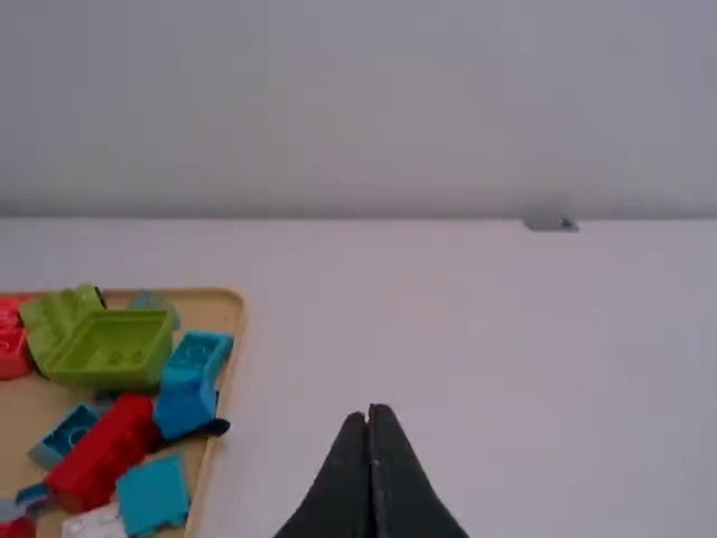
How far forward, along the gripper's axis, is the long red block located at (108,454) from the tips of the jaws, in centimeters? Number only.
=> 11.0
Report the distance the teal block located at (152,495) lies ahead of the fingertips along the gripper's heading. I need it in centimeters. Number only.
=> 9.0
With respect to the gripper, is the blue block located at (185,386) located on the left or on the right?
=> left
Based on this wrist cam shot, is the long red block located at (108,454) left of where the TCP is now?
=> yes
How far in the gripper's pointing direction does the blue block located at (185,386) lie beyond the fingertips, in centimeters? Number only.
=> 16.3
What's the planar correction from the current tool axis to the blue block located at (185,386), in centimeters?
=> left: 12.6 / down: 12.8
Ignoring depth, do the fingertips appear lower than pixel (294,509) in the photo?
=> no
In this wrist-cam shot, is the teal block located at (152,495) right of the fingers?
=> no
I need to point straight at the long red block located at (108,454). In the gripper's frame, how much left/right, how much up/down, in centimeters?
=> left: 15.2 / down: 13.3
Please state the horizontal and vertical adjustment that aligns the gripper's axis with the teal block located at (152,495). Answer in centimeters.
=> left: 11.9 / down: 14.2
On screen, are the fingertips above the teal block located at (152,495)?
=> yes
